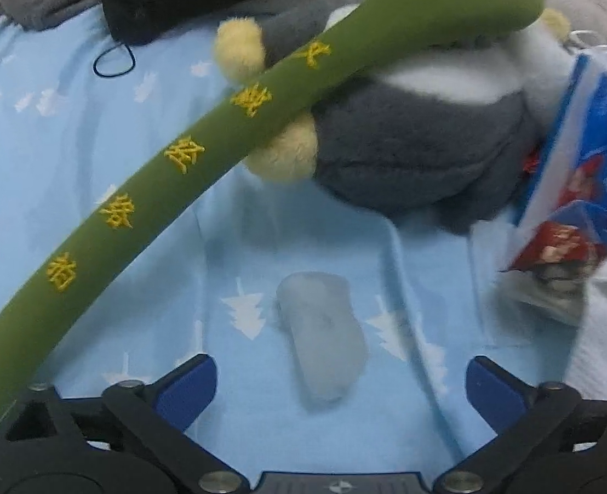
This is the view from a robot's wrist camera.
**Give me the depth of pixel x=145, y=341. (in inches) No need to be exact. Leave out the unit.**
7

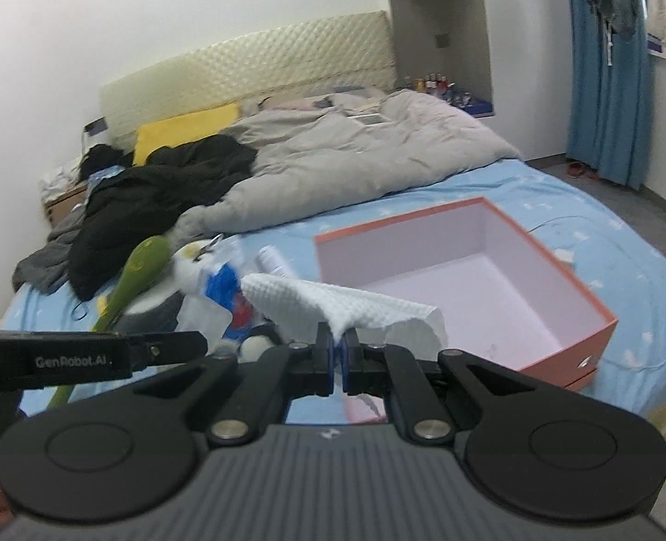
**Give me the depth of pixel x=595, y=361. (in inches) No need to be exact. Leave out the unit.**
12

